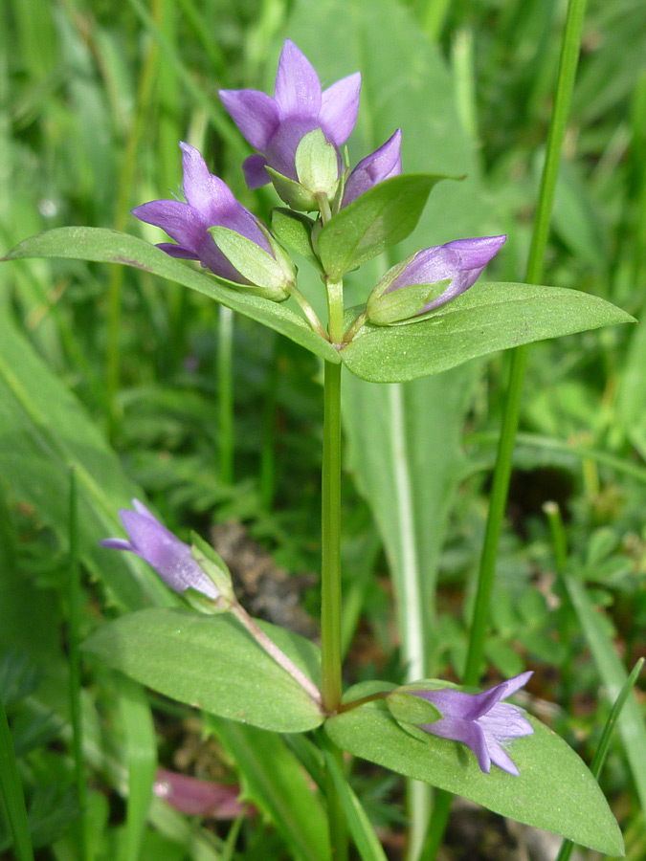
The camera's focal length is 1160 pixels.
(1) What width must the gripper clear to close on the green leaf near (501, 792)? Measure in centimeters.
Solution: 1.1 cm
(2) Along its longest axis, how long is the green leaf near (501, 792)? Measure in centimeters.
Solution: 3.2 cm
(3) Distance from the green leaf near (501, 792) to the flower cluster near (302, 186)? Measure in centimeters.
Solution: 6.7 cm
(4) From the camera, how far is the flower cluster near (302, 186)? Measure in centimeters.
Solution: 11.8 cm
